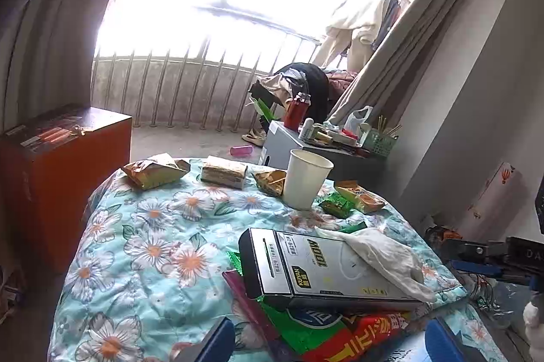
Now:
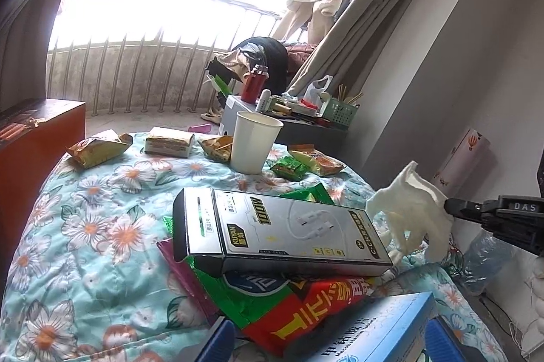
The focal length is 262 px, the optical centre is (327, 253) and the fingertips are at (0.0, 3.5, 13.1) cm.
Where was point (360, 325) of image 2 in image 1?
[397, 355]
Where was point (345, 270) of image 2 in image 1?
[385, 307]
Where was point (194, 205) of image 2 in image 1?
[262, 246]
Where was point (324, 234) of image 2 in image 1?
[369, 275]
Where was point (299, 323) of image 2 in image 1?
[348, 352]
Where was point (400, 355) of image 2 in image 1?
out of view
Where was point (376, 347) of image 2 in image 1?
out of view
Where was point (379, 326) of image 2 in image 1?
[414, 357]
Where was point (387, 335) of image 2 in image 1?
out of view
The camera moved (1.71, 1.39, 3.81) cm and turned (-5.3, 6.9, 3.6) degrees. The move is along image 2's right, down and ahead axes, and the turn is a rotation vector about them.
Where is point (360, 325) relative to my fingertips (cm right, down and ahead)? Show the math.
Same point in image 1: (397, 355)
Lens distortion: small
Without the rotation = (397, 355) rotated by (5.3, -6.9, -3.6) degrees = (368, 322)
Parallax in x = 368 - 360 = 8 px, too small to triangulate
Estimated depth: about 21.8 cm
Right of the camera: about 2.9 cm
Down from the camera: about 6.2 cm
Offset = (right, down, depth) - fingertips = (2.9, 6.2, 21.8) - (0.0, 3.5, 13.1) = (2.9, 2.7, 8.7) cm
Would closing now pinch that exact spot? no
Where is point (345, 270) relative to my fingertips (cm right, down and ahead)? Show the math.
Same point in image 1: (385, 307)
Lens distortion: too large to triangulate
Estimated depth: about 24.5 cm
Right of the camera = (x - centre x) * depth / focal length = (345 - 327) * 24.5 / 262 = 1.7 cm
Down from the camera = (y - centre y) * depth / focal length = (270 - 253) * 24.5 / 262 = 1.6 cm
Offset = (right, down, depth) - fingertips = (1.7, 1.6, 24.5) - (0.0, 3.5, 13.1) = (1.7, -1.9, 11.4) cm
Would closing now pinch that exact spot? no
